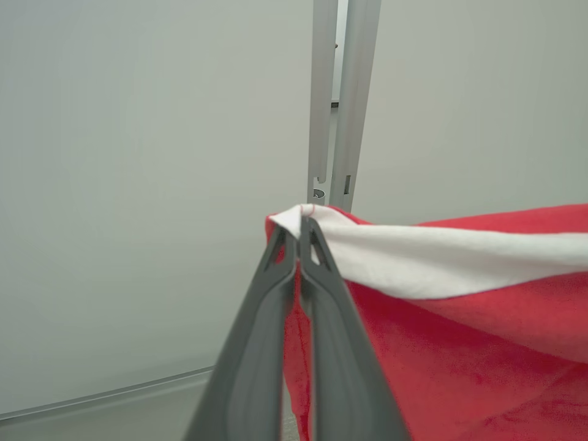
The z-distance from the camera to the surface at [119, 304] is 51 cm.
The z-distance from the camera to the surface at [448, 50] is 40 cm.
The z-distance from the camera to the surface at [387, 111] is 43 cm.
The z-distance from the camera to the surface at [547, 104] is 50 cm.
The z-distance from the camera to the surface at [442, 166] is 52 cm.
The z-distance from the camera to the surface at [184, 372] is 63 cm.
